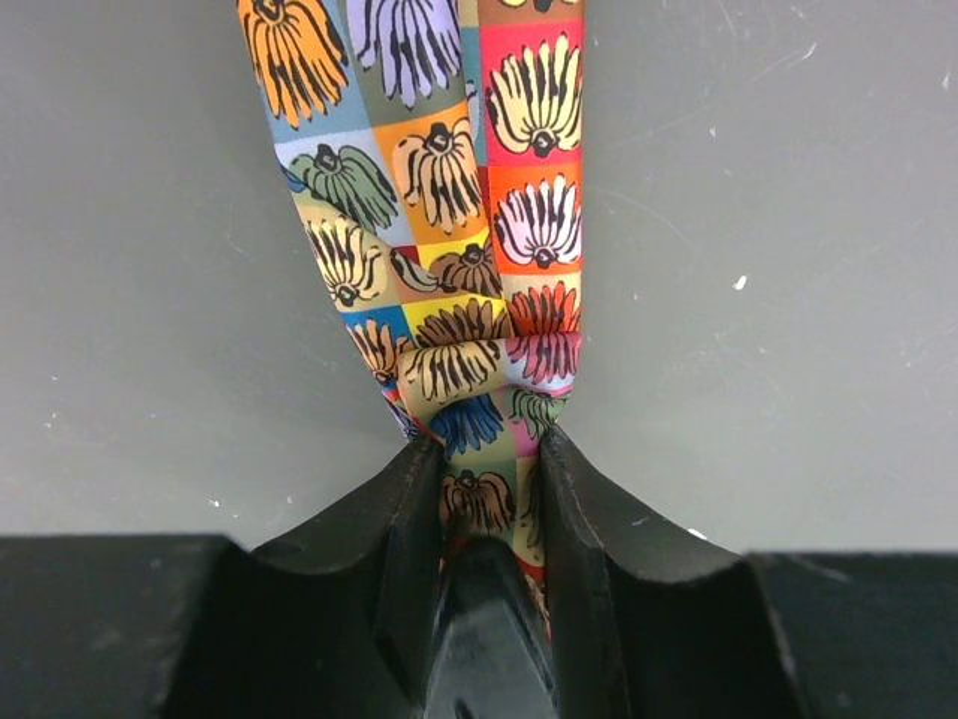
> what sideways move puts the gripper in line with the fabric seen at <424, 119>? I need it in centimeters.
Left 1.1 cm
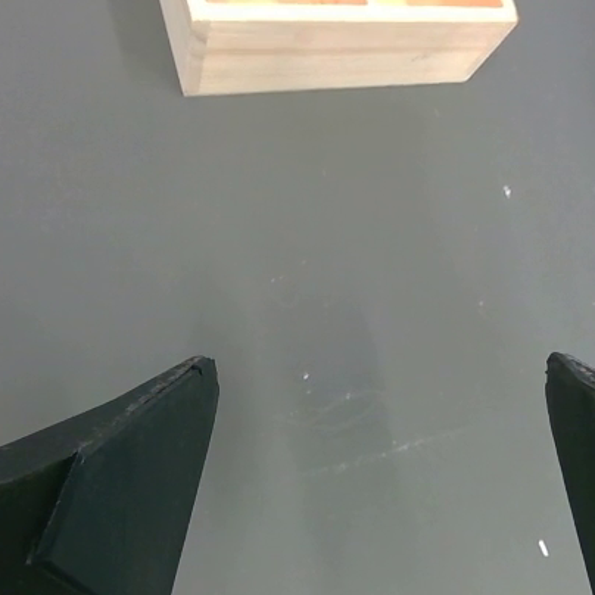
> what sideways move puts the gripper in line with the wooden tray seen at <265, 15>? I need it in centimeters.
Left 4.3 cm
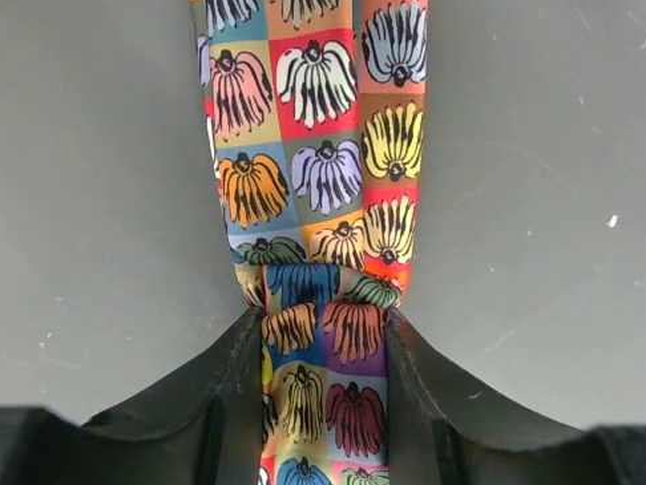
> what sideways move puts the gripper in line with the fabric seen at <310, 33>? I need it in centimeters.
Left 0.4 cm
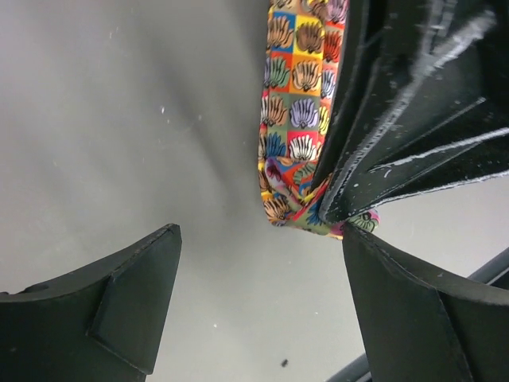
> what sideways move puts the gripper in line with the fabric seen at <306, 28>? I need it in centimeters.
Right 2.6 cm
